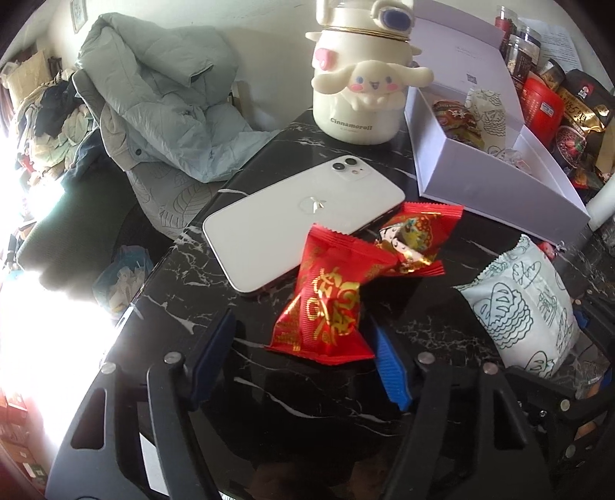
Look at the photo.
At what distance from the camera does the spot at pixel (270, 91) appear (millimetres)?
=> 694 millimetres
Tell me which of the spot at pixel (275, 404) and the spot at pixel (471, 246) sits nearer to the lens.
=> the spot at pixel (275, 404)
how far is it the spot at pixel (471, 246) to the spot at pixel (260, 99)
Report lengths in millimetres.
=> 839 millimetres
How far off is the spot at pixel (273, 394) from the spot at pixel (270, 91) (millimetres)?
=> 858 millimetres
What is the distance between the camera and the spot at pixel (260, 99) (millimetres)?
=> 732 millimetres
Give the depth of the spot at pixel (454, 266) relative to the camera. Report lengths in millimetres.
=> 143 millimetres
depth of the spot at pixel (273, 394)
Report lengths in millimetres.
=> 103 millimetres
